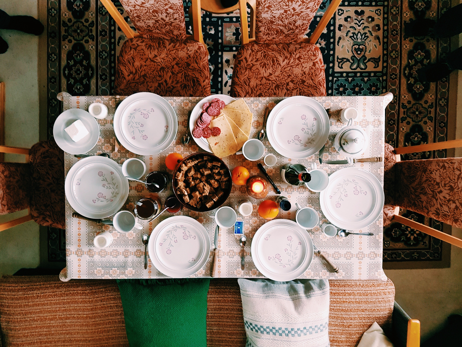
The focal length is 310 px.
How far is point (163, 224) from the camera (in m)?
1.233
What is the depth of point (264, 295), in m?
1.374
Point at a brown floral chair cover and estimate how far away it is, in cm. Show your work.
Position in the image: (47, 184)
Edges: (45, 141), (50, 225)
Size in the image = √((50 - 45)² + (225 - 141)²) = 84 px
Actual size ≈ 39.8 cm
Distance = focal length × actual size / size in the image = 310 × 39.8 / 84 = 146.9 cm
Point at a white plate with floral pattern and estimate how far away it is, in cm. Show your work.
Position in the image: (96, 187)
Edges: (68, 172), (124, 202)
Size in the image = √((124 - 68)² + (202 - 172)²) = 64 px
Actual size ≈ 25.8 cm
Distance = focal length × actual size / size in the image = 310 × 25.8 / 64 = 125.0 cm
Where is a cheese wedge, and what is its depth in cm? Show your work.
Position in the image: (223, 139)
Edges: (219, 116), (225, 156)
Size in the image = √((225 - 219)² + (156 - 116)²) = 40 px
Actual size ≈ 15.8 cm
Distance = focal length × actual size / size in the image = 310 × 15.8 / 40 = 122.5 cm
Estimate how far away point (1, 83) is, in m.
1.830
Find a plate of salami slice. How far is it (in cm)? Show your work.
Position in the image: (206, 118)
Edges: (197, 145), (217, 94)
Size in the image = √((217 - 197)² + (145 - 94)²) = 55 px
Actual size ≈ 21.1 cm
Distance = focal length × actual size / size in the image = 310 × 21.1 / 55 = 118.9 cm
